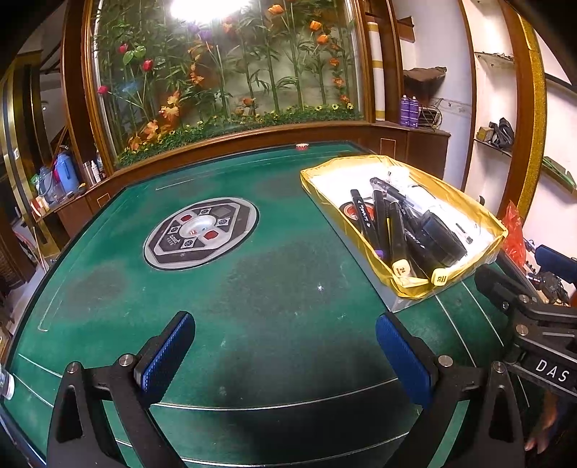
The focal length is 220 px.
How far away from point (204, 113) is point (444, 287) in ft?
4.750

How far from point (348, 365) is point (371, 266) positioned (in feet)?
0.285

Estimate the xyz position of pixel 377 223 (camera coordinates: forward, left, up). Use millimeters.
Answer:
(233, -104, 29)

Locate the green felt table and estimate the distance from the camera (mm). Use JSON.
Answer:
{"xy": [252, 288], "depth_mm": 219}

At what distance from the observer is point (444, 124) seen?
1104 mm

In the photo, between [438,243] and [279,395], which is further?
[438,243]

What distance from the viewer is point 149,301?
21.4 cm

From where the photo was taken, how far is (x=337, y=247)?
0.254m

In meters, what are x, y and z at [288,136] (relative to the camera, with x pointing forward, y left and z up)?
(1.206, -0.020, 0.671)

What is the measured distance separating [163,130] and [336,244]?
1384 millimetres

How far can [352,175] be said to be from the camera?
1.226 feet

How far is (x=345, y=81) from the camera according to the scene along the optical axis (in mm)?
1102

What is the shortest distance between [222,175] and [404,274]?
0.487m

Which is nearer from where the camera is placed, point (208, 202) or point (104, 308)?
point (104, 308)

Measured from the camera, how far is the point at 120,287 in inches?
9.30

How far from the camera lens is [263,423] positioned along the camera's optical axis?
116mm

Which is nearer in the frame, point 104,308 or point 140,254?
point 104,308

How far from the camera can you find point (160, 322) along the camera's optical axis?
7.53 inches
